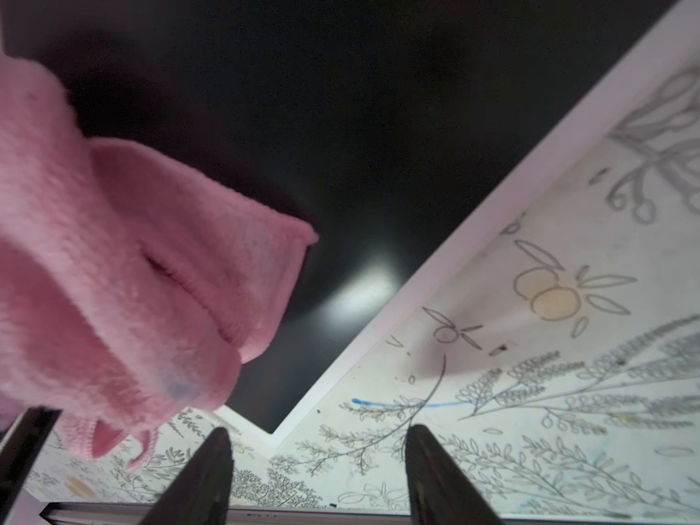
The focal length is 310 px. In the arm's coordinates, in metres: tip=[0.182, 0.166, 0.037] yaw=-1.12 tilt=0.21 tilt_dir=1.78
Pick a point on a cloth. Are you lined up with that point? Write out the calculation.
Cloth: pixel (48, 262)
Going straight down, the gripper lands at: (338, 380)
Offset right in the image ~ -0.061 m
Offset up in the image ~ 0.058 m
Image right, in the arm's axes = (cos(yaw), sin(yaw)) = (cos(-1.12), sin(-1.12)) = (0.436, -0.900)
Image up, in the arm's axes = (-sin(yaw), cos(yaw)) = (0.900, 0.436)
Move = offset right * image right + offset up * image up = -0.061 * (0.436, -0.900) + 0.058 * (0.900, 0.436) = (0.026, 0.080) m
New position = tip + move = (0.182, 0.166) + (0.026, 0.080) = (0.208, 0.246) m
Length of the move = sqrt(0.026**2 + 0.080**2) = 0.084 m
Lined up (within 0.02 m)? 0.084 >= 0.02, so no
